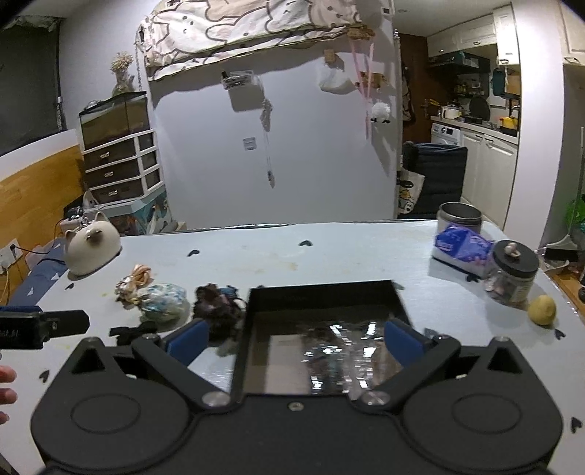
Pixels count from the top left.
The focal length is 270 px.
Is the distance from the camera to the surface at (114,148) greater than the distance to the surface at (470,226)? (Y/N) Y
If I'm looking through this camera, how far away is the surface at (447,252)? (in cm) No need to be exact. 47 cm
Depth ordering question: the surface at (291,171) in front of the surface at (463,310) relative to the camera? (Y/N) N
